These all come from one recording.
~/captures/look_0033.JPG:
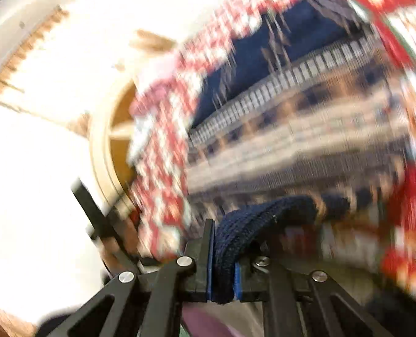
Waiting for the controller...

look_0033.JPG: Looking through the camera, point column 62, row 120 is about 127.1 centimetres away.
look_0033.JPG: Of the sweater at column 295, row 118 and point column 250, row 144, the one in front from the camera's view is the sweater at column 295, row 118.
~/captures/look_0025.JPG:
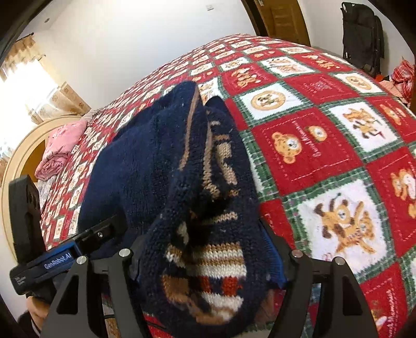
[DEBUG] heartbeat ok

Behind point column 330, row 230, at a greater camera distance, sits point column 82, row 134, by 89.0 centimetres.
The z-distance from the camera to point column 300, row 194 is 11.8 centimetres.
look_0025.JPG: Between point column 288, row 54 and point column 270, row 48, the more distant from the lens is point column 270, row 48.
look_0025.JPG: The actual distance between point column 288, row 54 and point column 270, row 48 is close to 10.7 centimetres.
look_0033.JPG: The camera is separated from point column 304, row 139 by 19.0 centimetres.
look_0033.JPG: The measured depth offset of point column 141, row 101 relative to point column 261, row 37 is 92.4 centimetres.
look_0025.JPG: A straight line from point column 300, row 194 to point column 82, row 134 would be 147.8 centimetres long.
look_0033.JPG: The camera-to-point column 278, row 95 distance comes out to 23.2 centimetres.
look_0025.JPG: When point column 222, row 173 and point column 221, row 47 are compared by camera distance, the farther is point column 221, row 47.
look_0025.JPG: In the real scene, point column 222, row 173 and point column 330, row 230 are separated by 9.5 centimetres, point to point.
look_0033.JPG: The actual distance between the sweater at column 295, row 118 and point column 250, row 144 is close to 8.6 centimetres.
